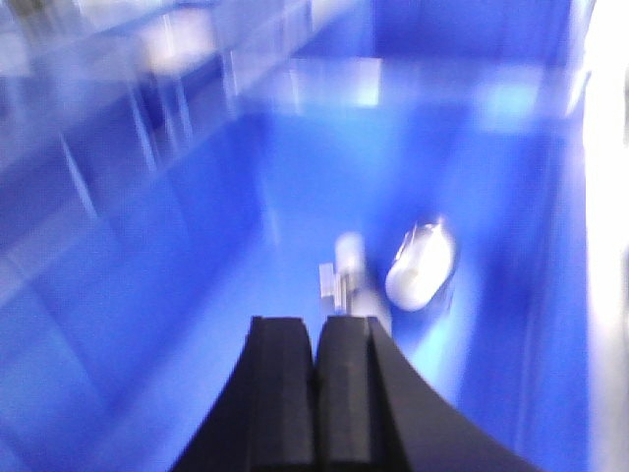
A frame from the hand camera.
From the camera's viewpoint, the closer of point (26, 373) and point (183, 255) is point (26, 373).
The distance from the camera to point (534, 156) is 39.8 centimeters.
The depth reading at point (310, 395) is 8.5 centimeters.
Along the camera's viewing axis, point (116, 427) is 36.9 centimeters out.
